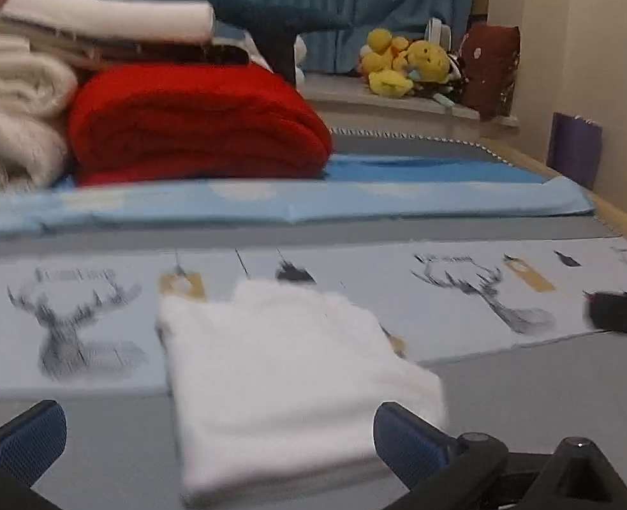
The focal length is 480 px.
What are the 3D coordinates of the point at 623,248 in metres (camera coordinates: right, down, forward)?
(0.805, -0.033, 1.031)

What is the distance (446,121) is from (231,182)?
3.422 feet

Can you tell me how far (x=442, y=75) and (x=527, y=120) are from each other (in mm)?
383

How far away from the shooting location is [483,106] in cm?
169.0

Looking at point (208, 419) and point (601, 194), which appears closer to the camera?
point (208, 419)

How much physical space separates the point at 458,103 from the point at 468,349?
1.423m

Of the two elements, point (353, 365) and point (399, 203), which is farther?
point (399, 203)

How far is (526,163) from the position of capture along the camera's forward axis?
1514mm

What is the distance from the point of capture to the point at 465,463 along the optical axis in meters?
0.086

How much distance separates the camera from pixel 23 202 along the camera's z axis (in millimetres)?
783

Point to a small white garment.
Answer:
[287,389]

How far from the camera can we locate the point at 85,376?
17.57 inches

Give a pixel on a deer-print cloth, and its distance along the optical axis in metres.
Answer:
[70,325], 0.521 metres

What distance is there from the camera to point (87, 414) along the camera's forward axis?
0.400 metres

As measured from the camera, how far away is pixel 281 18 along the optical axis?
1062mm

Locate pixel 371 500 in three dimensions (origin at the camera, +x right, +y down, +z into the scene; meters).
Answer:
(0.057, 0.204, 0.364)

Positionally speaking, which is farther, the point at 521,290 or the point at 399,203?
the point at 399,203

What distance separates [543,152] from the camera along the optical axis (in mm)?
1706

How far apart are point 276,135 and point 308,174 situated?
0.133m
